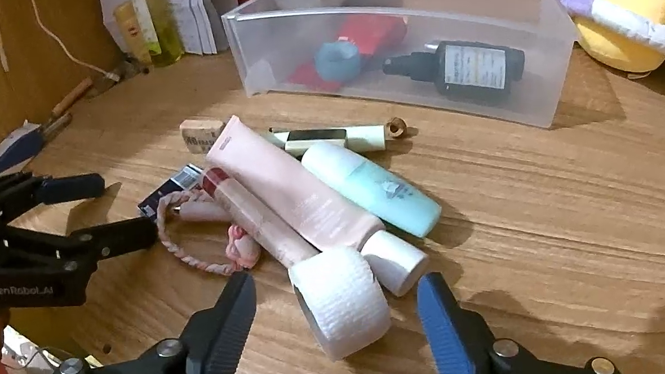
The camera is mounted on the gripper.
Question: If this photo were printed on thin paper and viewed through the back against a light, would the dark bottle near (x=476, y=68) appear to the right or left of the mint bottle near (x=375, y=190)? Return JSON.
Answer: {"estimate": "left"}

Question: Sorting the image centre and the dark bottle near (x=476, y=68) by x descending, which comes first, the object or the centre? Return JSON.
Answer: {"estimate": "the object"}

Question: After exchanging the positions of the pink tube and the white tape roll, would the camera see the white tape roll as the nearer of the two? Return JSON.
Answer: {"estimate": "no"}

